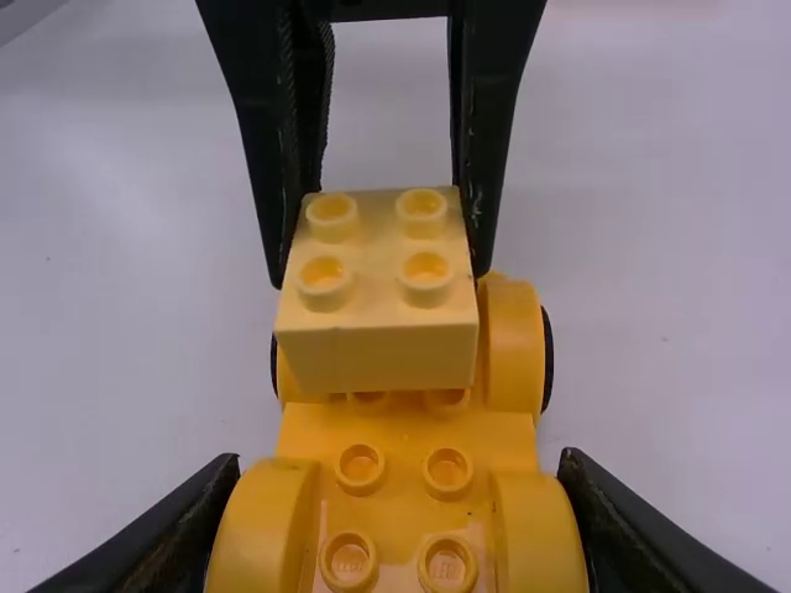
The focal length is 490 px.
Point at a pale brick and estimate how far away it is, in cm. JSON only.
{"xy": [377, 352], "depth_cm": 8.6}
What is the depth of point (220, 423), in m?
0.122
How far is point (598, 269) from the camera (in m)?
0.155
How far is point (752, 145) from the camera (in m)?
0.204
